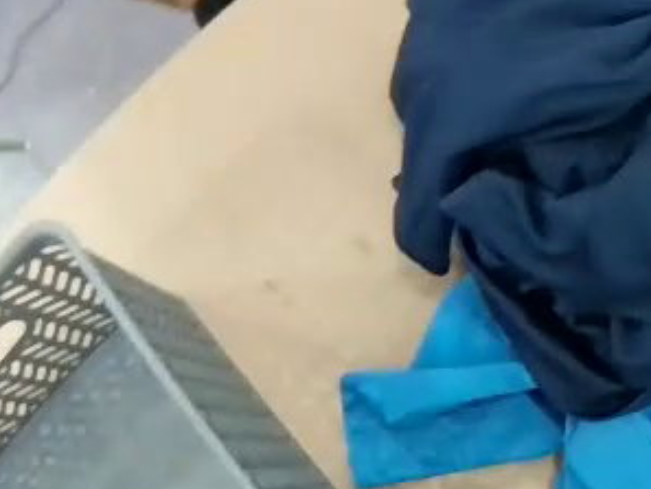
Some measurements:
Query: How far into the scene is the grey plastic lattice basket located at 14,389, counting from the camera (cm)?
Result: 45.3
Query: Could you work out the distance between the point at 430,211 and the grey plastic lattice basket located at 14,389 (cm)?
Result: 28.1
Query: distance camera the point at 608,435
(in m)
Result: 0.337
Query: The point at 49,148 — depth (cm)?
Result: 162.6
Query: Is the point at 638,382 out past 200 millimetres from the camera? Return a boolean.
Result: True
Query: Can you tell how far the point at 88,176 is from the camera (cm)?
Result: 51.8
